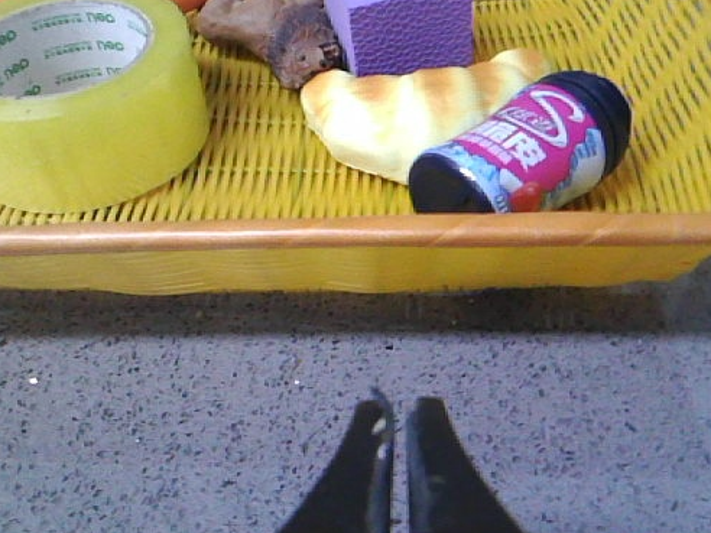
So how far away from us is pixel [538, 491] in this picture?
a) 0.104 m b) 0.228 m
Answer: b
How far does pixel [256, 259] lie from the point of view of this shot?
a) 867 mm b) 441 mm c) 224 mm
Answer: c
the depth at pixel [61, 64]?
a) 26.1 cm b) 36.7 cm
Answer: b
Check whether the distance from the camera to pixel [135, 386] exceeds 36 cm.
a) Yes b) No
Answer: b
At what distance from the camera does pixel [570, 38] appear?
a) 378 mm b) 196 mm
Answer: a
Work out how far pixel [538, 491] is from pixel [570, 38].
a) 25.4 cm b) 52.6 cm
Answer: a
